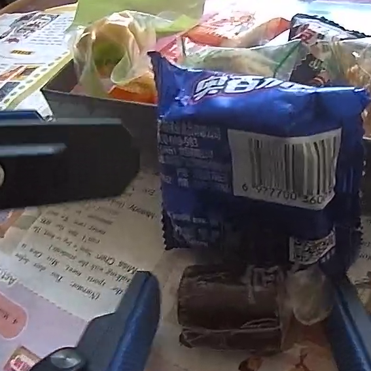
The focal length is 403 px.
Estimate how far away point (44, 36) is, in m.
0.335
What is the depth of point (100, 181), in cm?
9.2
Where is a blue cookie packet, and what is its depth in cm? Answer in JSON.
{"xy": [255, 153], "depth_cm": 10.8}
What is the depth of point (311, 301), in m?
0.113
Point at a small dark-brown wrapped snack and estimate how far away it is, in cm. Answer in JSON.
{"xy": [233, 307], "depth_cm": 11.2}
